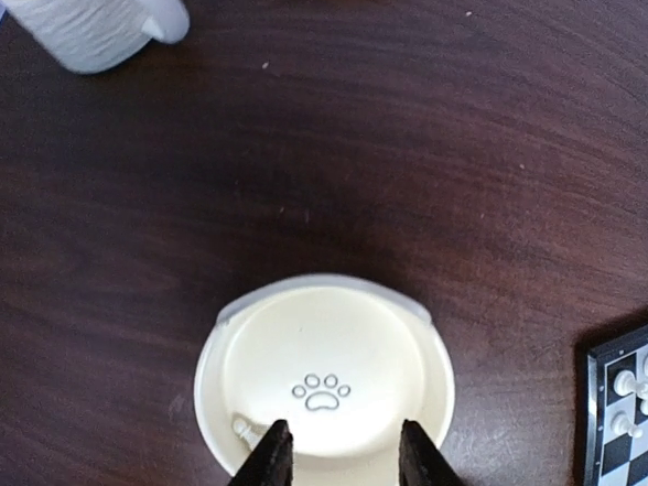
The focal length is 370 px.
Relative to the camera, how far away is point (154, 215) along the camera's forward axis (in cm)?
20.4

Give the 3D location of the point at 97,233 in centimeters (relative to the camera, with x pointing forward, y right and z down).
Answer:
(20.3, -14.2, -0.6)

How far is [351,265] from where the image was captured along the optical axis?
20.3 cm

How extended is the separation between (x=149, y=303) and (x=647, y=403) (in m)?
0.347

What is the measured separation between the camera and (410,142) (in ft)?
0.676

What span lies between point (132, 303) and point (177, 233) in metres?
0.052

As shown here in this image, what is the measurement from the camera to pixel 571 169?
0.206 meters

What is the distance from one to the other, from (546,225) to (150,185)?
0.803 feet

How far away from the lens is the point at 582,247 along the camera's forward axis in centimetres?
20.4

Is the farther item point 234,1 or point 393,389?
point 234,1

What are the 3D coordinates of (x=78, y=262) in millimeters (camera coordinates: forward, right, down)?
(203, -157, 12)

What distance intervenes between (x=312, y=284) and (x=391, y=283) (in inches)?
2.26

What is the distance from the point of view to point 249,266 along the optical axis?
0.666ft

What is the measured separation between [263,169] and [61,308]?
0.536 feet

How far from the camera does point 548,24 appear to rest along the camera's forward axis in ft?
0.691

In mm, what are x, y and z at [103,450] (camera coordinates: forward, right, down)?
(197, -154, 141)

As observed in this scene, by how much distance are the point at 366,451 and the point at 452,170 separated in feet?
0.560

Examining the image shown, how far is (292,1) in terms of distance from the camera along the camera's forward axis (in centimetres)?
21.0

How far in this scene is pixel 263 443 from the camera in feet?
0.258
